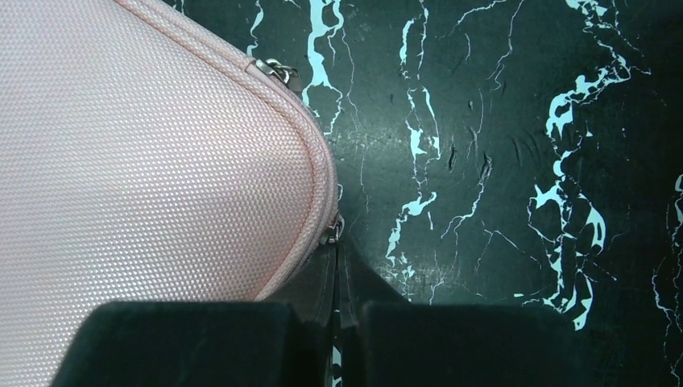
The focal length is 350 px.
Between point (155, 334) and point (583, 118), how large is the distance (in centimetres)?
25.5

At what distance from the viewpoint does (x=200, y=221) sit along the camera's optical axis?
0.118 m

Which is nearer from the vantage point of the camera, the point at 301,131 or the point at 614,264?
the point at 301,131

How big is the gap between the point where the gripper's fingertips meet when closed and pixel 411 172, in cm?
8.6

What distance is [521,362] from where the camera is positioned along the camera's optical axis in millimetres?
31

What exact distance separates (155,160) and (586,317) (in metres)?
0.260

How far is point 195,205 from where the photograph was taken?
11.8cm

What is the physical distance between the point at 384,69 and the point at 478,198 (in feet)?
0.317

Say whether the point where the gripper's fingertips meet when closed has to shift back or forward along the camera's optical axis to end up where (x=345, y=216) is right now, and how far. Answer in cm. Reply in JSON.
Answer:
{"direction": "forward", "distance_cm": 6.1}

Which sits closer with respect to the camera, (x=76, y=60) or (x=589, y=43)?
(x=76, y=60)

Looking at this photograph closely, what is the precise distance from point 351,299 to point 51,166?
0.122 m

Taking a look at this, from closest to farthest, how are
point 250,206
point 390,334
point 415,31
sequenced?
point 390,334 < point 250,206 < point 415,31

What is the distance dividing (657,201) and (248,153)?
0.254 meters

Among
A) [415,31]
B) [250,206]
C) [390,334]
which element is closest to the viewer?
[390,334]

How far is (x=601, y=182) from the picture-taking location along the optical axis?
21.7 cm

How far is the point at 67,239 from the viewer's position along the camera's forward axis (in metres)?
0.123

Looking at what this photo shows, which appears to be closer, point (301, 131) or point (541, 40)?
point (301, 131)

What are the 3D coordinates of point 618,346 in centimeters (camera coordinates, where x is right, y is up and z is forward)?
(17.9, -9.6, 22.3)

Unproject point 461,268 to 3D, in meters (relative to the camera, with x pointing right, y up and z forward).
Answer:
(0.074, -0.044, 0.216)

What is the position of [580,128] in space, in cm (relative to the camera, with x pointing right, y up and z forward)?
(14.8, 4.3, 21.5)

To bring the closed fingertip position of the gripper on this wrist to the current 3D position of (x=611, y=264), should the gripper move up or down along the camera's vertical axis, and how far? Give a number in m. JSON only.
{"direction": "down", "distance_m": 0.025}

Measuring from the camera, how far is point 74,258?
123 mm

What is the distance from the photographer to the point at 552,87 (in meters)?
0.213

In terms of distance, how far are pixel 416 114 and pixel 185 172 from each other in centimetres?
14.0

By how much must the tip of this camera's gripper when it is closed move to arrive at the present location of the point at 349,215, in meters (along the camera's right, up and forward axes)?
(0.012, 0.006, 0.062)

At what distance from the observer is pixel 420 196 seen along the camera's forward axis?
212mm

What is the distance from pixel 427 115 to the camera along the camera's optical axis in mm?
210
